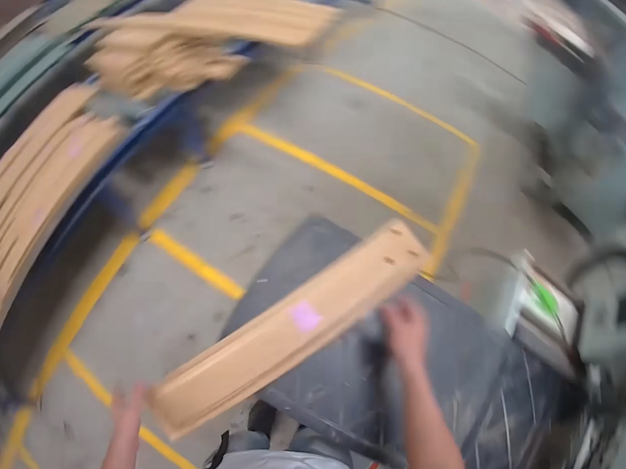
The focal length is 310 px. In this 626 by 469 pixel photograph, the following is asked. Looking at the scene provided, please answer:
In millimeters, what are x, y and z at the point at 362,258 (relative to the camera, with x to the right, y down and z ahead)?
(99, 47, 610)

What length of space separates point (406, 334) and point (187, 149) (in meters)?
1.515

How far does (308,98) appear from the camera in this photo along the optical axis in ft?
5.301

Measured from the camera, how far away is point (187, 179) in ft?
5.150

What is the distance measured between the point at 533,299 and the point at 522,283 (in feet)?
0.184

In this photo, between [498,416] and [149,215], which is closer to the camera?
[498,416]

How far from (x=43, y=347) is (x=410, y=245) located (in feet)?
6.339

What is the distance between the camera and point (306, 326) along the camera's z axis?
52.8 cm

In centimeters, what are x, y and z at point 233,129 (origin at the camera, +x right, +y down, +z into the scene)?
(-43.5, -59.4, 162.3)

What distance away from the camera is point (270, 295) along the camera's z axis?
599 mm

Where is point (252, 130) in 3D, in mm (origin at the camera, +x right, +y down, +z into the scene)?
(-331, -590, 1644)

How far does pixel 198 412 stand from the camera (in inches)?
18.02

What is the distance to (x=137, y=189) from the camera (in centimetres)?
149.5

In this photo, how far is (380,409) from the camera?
54.1cm

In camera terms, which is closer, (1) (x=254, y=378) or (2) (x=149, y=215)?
(1) (x=254, y=378)

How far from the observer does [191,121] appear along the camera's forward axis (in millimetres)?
1561

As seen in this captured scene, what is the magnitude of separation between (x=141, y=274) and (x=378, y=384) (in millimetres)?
1236

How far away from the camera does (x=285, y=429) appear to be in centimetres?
111.3

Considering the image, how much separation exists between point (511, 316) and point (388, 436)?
413 mm

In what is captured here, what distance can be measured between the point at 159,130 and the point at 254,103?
54.6 cm
